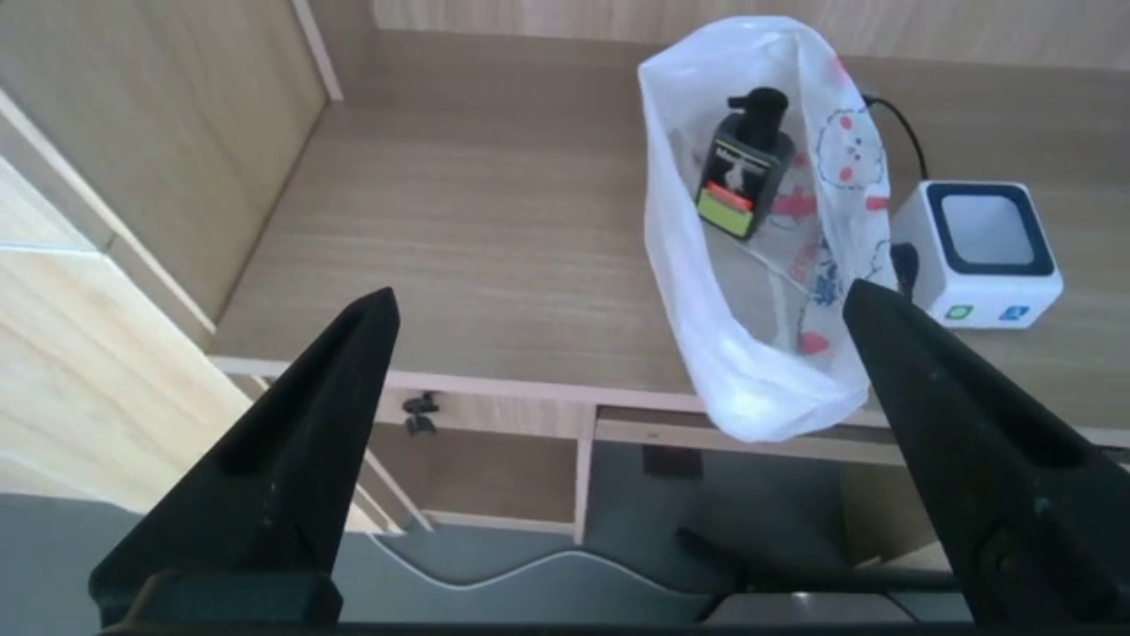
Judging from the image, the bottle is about 0.126 metres long.
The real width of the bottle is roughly 0.059 metres.
